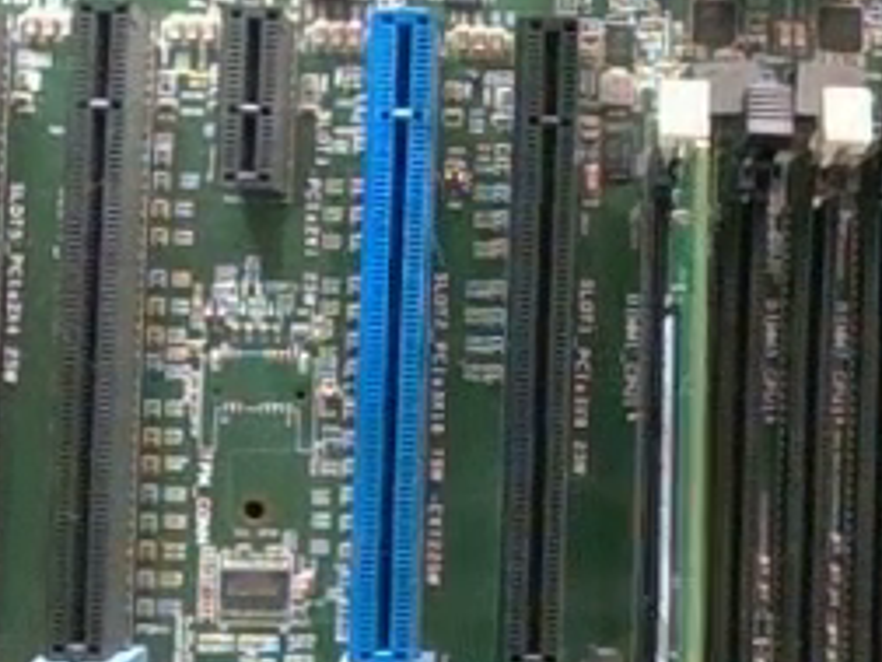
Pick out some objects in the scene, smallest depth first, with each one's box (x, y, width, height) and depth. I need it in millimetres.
black expansion slot: [42, 4, 112, 651], 186 mm
black expansion slot: [217, 4, 81, 196], 189 mm

